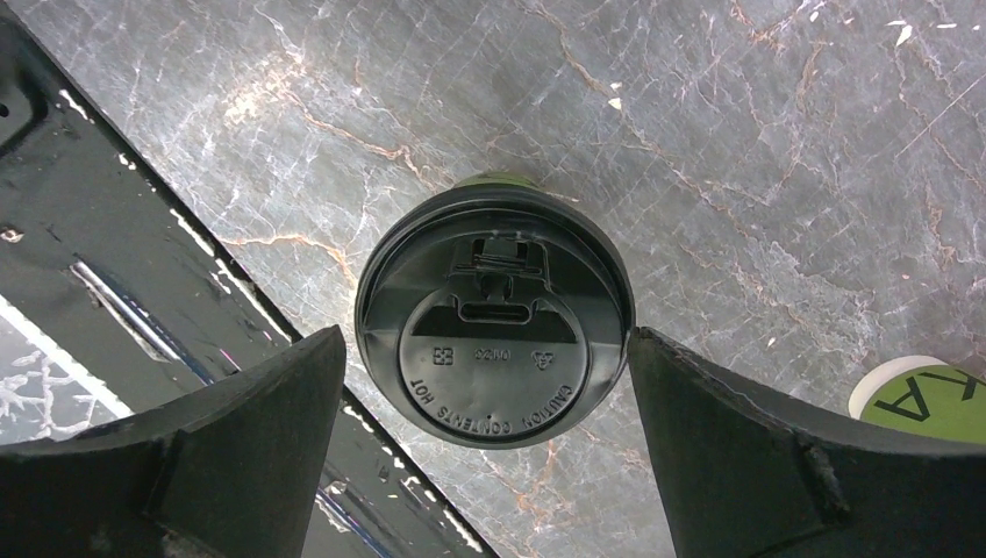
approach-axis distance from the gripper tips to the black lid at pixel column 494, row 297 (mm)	8
